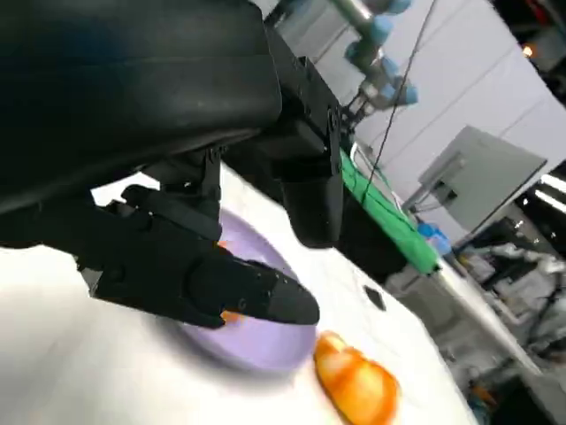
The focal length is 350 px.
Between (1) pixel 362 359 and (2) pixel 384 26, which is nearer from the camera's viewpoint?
(1) pixel 362 359

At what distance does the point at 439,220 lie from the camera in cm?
183.4

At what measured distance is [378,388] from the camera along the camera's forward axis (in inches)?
13.34

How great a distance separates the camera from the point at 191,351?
0.261m

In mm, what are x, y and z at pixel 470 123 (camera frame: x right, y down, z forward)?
(993, -494, 1883)

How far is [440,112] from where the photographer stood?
187.4 centimetres

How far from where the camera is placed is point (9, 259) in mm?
211

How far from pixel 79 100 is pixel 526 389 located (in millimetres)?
2270

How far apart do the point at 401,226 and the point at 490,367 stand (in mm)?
1491

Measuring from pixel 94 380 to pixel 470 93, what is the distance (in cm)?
208.3

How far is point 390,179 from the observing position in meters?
2.007

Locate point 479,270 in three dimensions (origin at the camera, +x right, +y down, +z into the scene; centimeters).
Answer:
(116.9, 34.6, 210.6)

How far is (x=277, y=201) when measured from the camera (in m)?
0.869

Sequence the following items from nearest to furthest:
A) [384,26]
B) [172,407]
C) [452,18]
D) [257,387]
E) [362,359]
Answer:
1. [172,407]
2. [257,387]
3. [362,359]
4. [384,26]
5. [452,18]

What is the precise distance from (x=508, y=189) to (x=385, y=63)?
22.91 inches

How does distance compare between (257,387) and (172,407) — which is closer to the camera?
(172,407)

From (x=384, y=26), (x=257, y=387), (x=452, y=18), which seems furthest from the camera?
(x=452, y=18)

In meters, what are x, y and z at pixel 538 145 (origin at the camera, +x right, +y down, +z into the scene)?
(1.363, -0.373, 1.875)

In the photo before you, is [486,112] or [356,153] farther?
[486,112]

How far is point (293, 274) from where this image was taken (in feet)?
1.338

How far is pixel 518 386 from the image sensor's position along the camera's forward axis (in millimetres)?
1768

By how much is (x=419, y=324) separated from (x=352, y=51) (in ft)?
2.921

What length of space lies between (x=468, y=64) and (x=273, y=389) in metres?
1.974
